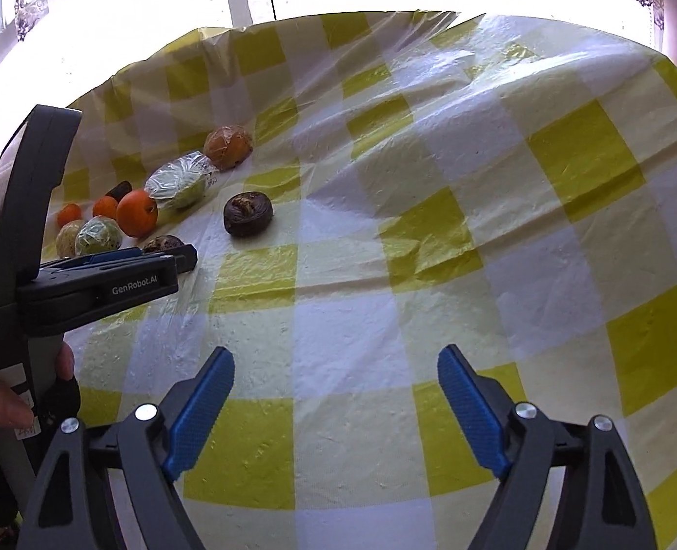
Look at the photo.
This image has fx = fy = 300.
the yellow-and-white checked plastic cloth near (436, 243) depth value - 17.7 centimetres.
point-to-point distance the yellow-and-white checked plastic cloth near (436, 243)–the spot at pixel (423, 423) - 10.6 centimetres.
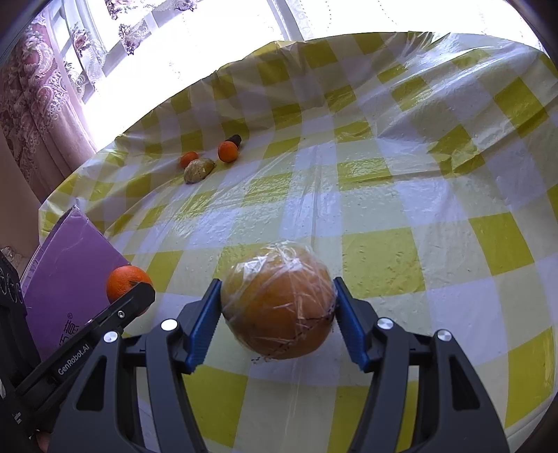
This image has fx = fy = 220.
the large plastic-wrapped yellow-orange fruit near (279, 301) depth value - 8.7 centimetres.
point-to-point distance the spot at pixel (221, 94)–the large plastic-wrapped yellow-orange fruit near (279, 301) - 44.6 centimetres.
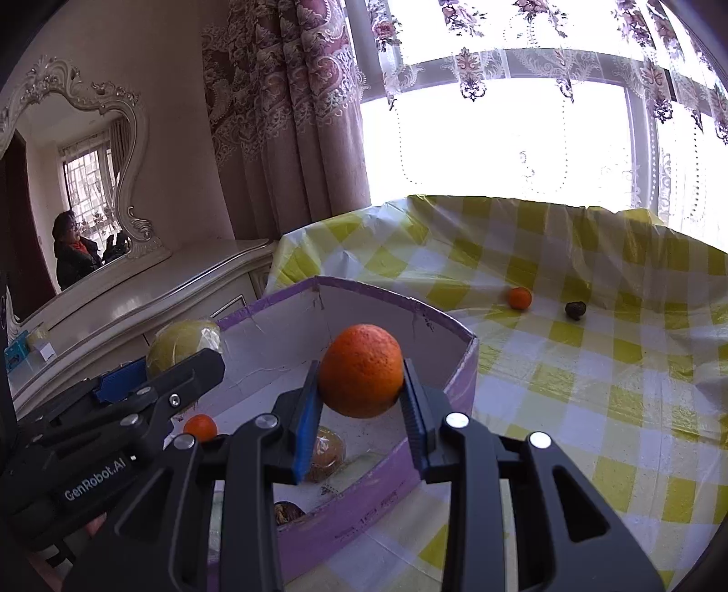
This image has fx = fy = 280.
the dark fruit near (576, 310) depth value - 35.8 centimetres.
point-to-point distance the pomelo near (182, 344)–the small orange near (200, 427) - 21.9 centimetres.
